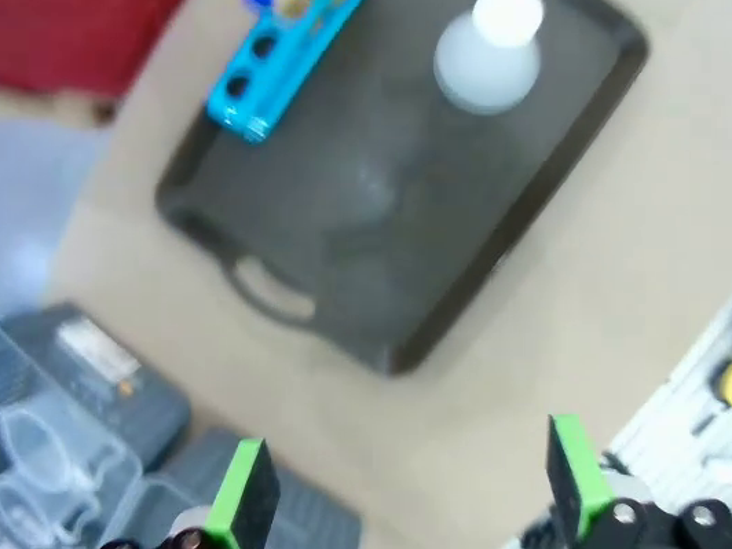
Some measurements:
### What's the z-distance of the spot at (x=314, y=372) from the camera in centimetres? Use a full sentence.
The camera is separated from the spot at (x=314, y=372) by 46.9 cm.

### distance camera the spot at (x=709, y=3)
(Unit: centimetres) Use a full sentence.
The spot at (x=709, y=3) has a depth from the camera of 34.3 cm.

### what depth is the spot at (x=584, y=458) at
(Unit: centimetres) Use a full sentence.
Judging by eye, the spot at (x=584, y=458) is 10.6 cm from the camera.

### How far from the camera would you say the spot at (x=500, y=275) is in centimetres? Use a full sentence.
From the lens, the spot at (x=500, y=275) is about 42.7 cm away.

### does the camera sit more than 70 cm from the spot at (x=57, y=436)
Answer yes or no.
No

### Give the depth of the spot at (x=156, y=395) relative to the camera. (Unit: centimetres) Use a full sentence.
The image puts the spot at (x=156, y=395) at a depth of 46.0 cm.

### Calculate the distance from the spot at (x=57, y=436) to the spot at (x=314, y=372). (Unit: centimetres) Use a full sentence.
Between the spot at (x=57, y=436) and the spot at (x=314, y=372), the distance is 26.3 cm.

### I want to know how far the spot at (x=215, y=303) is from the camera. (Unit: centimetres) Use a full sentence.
The image puts the spot at (x=215, y=303) at a depth of 46.9 cm.

